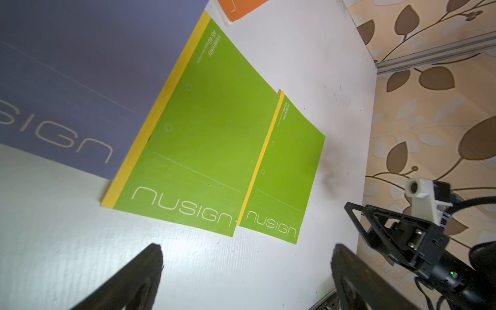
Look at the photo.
### What's the left-right separation from the fingertips to the green cover near (x=276, y=207)?
Right 5.0cm.

### In your own frame, how far and which ways do you need to move to touch the purple notebook near (x=90, y=55)?
Left 12.5cm, then up 9.2cm, then forward 9.3cm.

### how far in front of the tool tip is the orange notebook near (x=240, y=10), along the approach
21.7cm.

### Tool tip moves 40cm along its heading. Still short of the green cover near (x=276, y=207) afterwards? Yes or no?
No.

### What translation, sideways and vertical only, points the jaws at the orange notebook near (x=240, y=10)?
Left 0.9cm, then up 14.4cm.

